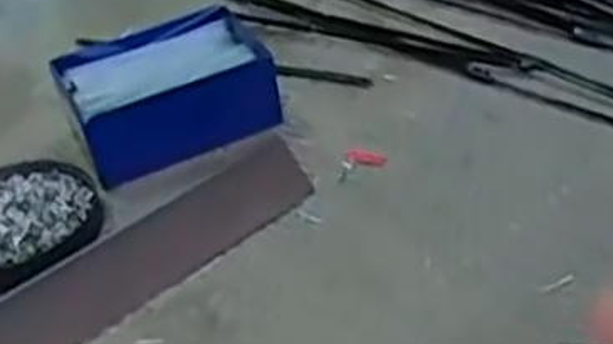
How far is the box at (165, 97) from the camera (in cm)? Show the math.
Edge pixels: (75, 126), (269, 52)
Real size ≈ 12.2 cm
Size in the image = √((269 - 75)² + (126 - 52)²) = 208 px
Focal length ≈ 990 px
Distance = focal length · real size / size in the image = 990 · 12.2 / 208 = 58.1 cm
